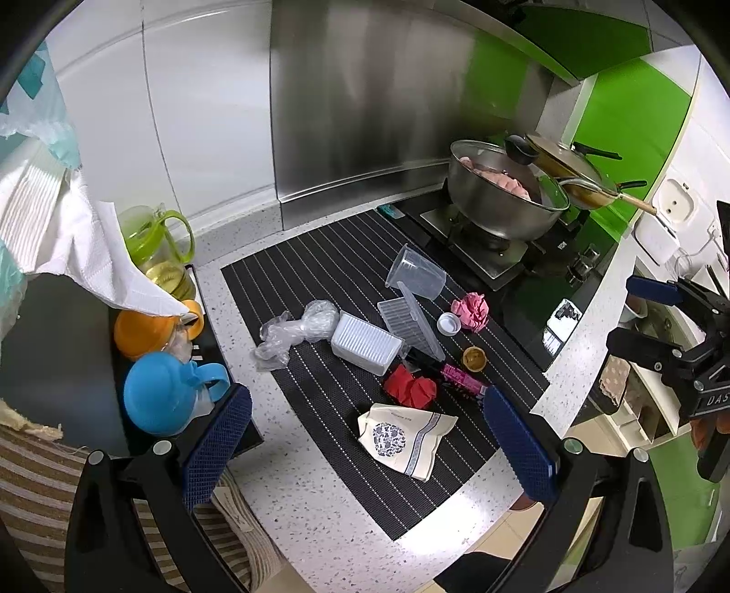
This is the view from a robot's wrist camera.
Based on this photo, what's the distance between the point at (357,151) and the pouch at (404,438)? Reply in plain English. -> The 3D distance between the point at (357,151) and the pouch at (404,438) comes to 44.8 centimetres.
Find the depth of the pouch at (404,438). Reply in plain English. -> Measured from the camera, the pouch at (404,438) is 28.1 centimetres away.
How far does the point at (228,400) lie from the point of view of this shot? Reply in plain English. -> In this image, the depth of the point at (228,400) is roughly 9.0 centimetres.
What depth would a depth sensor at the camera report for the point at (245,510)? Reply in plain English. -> The camera is separated from the point at (245,510) by 20.6 centimetres.
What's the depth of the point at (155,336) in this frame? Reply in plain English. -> The range from the camera to the point at (155,336) is 23.5 centimetres.
